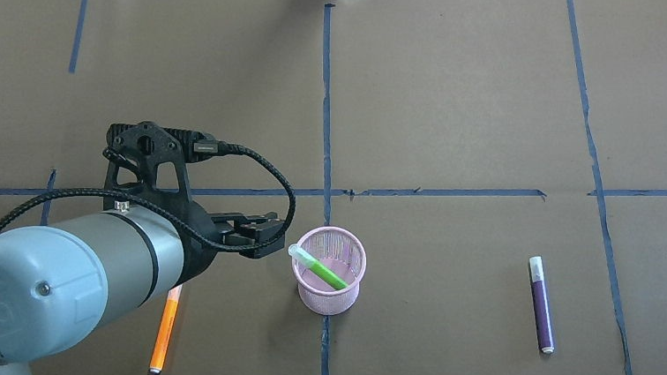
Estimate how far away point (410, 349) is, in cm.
81.8
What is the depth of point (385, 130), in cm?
93.8
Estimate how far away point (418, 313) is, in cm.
83.1
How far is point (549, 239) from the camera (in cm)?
87.8
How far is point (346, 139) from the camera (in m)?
0.932
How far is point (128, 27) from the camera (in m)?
0.994
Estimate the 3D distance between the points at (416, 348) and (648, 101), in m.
0.545
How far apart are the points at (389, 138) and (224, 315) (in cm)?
36.2
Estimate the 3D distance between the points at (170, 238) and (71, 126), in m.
0.579
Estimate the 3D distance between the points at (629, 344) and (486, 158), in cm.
33.0
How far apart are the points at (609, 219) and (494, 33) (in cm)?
35.7
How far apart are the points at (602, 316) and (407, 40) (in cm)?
52.2
